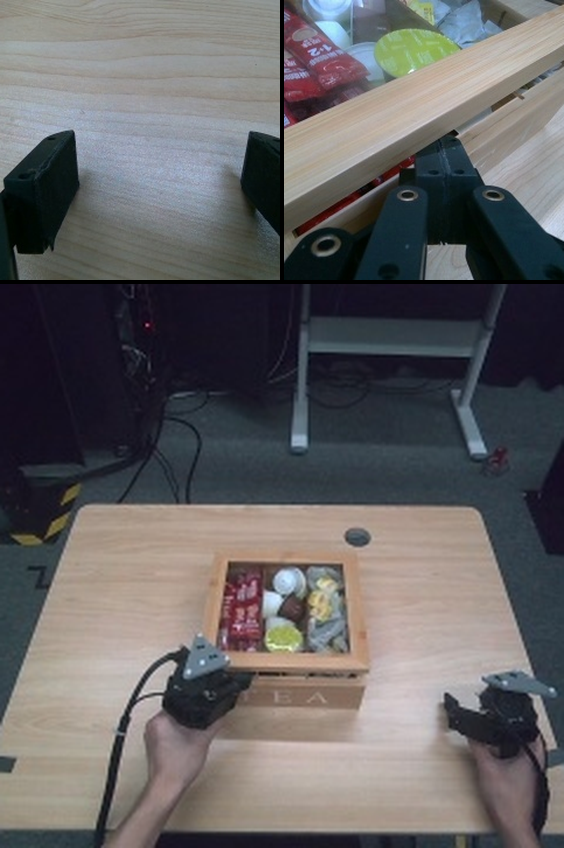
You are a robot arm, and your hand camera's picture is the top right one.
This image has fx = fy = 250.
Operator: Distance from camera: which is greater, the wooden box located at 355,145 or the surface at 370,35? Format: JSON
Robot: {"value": "surface at 370,35"}
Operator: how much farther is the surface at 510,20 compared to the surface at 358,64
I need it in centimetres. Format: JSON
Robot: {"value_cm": 5.6}
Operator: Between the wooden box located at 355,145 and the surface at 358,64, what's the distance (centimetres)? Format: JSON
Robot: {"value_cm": 7.9}
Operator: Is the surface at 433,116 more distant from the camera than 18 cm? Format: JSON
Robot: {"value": false}
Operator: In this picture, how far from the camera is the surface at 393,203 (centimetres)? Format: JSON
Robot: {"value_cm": 6.7}
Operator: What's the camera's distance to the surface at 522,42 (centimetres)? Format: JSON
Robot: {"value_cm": 13.1}
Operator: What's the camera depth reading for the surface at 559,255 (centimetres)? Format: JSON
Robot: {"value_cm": 5.1}
